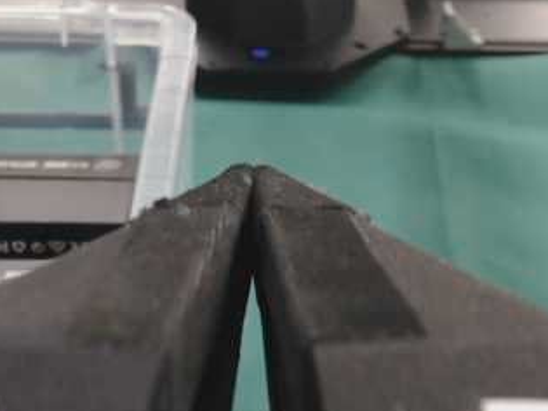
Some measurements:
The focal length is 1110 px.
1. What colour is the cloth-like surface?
Teal green.
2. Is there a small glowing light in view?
Yes, a small light is glowing near the top.
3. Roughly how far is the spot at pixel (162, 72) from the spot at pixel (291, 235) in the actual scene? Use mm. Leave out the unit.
393
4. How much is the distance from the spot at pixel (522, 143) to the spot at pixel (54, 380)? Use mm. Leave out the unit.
713
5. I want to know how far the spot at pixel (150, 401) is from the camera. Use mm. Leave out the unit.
88
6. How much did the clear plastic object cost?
Can't tell from the photo.
